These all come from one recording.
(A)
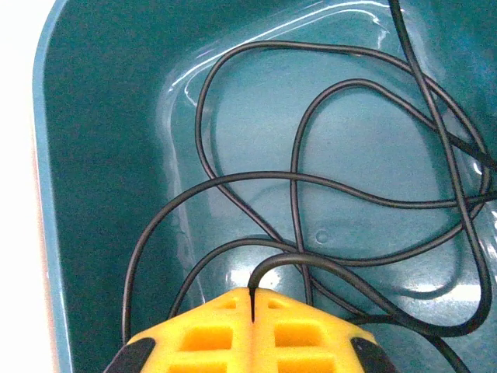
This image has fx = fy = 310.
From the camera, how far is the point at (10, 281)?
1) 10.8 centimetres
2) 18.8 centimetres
2)
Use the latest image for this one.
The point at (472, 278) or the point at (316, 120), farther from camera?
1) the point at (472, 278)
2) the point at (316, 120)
2)
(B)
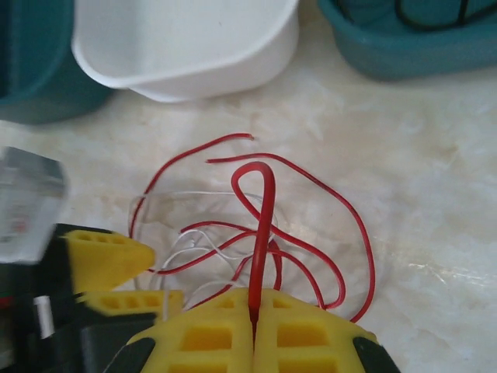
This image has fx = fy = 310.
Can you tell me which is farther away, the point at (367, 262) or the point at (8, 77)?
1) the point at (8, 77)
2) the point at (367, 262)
1)
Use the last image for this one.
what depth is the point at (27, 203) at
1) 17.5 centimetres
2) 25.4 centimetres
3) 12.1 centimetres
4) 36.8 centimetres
3)
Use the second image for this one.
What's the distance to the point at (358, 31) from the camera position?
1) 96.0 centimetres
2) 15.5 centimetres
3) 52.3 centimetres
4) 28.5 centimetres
2)
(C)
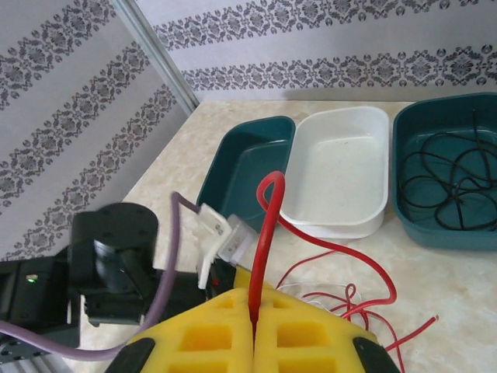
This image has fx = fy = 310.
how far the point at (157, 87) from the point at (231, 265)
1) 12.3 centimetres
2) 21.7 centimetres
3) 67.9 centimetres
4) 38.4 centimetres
3)
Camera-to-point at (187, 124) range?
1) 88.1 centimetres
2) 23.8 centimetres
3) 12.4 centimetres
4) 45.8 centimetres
1)
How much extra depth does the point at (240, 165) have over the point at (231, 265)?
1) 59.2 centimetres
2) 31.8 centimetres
2)
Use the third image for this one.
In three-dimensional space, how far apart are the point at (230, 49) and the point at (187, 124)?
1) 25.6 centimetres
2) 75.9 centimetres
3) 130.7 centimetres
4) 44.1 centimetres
1)
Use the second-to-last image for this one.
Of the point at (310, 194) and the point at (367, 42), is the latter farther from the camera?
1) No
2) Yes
1)
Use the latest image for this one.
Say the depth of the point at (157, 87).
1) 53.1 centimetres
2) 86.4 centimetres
2)
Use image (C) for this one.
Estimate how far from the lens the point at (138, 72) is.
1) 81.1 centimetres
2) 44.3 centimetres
1)
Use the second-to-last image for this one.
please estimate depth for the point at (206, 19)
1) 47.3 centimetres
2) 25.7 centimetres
2)
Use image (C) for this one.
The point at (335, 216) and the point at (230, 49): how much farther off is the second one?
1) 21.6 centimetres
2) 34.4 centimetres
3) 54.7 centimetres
1)
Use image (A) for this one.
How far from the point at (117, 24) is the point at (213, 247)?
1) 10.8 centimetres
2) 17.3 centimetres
1)
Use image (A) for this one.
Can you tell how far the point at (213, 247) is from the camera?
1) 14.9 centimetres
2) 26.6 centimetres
1)
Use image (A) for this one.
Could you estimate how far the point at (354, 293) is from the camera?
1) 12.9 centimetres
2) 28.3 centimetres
1)
